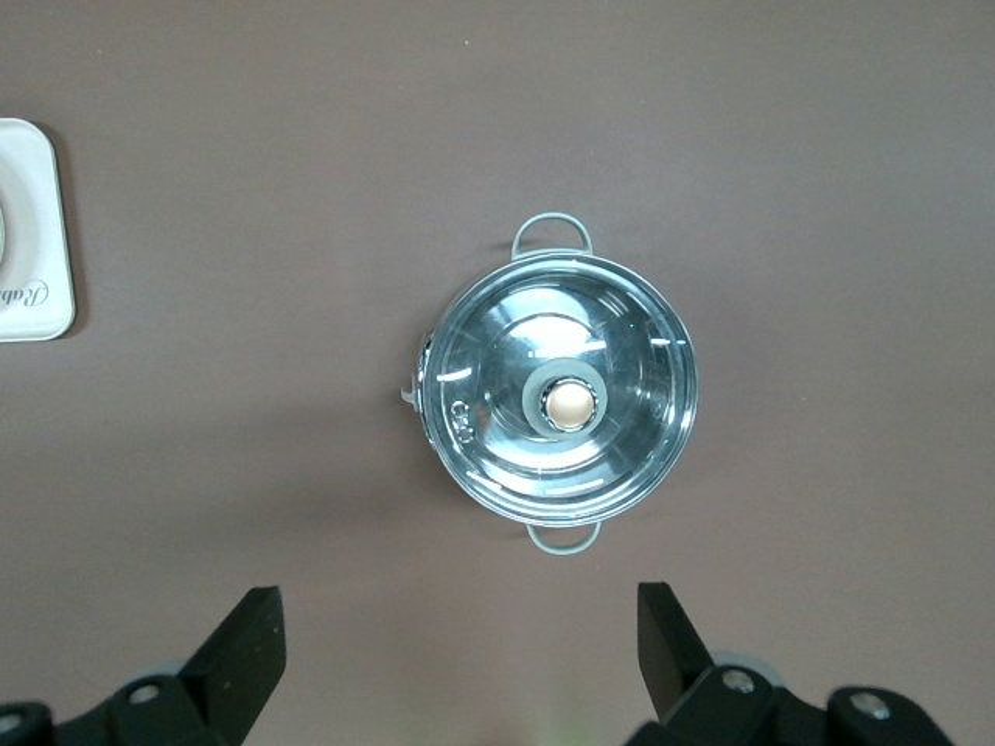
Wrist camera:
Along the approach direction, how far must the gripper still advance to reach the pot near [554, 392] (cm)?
31.2 cm
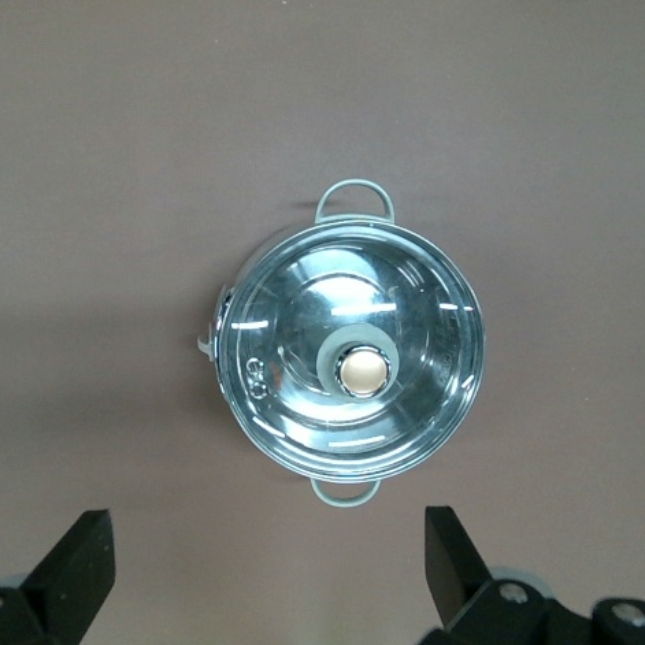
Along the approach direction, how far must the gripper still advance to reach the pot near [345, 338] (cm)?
27.5 cm
